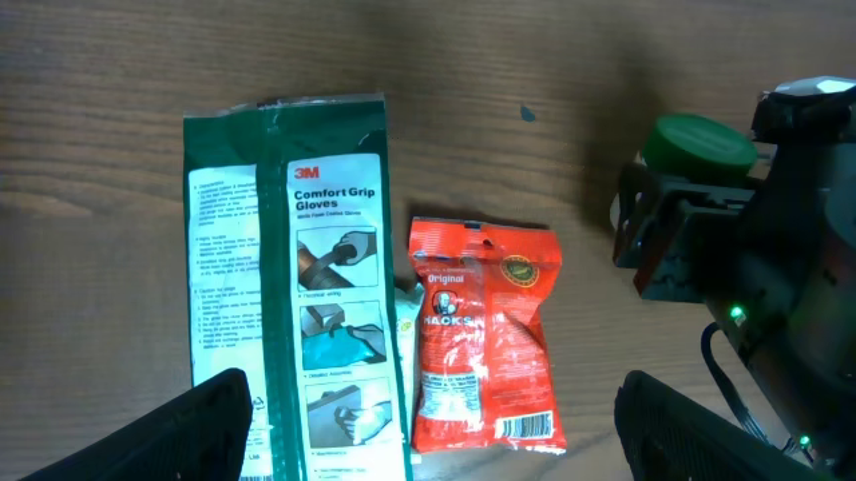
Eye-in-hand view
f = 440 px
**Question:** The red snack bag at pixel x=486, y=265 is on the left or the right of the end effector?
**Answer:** That's right.

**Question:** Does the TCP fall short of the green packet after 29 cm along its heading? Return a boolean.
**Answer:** False

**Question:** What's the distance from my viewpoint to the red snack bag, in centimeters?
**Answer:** About 30.2 cm.

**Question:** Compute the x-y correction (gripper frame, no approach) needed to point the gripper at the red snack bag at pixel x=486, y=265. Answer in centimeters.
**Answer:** You'd move 3.8 cm to the right and 7.5 cm down.

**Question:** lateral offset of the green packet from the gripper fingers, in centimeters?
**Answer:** My estimate is 8.5 cm to the left.

